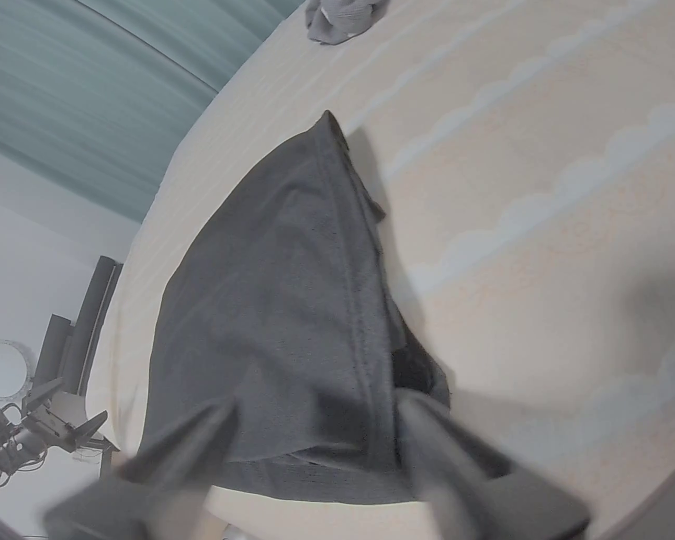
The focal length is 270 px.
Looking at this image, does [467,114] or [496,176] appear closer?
[496,176]

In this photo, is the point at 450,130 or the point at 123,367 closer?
the point at 450,130

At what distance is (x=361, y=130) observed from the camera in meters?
0.19

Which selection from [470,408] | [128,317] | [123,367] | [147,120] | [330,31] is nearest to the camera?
[470,408]

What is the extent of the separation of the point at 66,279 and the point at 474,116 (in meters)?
3.03

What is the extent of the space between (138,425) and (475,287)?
1.337 feet

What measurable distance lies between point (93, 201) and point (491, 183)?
2.95 meters

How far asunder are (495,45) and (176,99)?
71.54 inches

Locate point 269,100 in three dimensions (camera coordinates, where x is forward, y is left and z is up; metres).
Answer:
(0.385, 0.106, 0.277)

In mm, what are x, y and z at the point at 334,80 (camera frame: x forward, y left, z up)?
(255, -1, 204)

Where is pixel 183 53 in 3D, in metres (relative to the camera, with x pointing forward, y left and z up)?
(1.071, 0.811, 1.186)

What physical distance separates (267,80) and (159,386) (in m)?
0.56

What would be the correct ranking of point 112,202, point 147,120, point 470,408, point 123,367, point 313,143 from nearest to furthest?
point 470,408, point 313,143, point 123,367, point 147,120, point 112,202

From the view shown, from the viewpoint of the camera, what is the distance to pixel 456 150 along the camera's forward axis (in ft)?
0.43

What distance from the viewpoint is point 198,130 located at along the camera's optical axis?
947 mm

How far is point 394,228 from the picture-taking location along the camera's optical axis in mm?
141

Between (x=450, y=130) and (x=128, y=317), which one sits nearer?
(x=450, y=130)

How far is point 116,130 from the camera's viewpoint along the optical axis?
4.460ft

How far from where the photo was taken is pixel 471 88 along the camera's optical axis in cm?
13.6

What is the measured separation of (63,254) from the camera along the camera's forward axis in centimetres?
173.9

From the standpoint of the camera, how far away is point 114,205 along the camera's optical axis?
196.3 centimetres

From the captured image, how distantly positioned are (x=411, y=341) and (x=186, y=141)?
4.793 feet

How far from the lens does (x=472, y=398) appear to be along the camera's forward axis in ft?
0.29
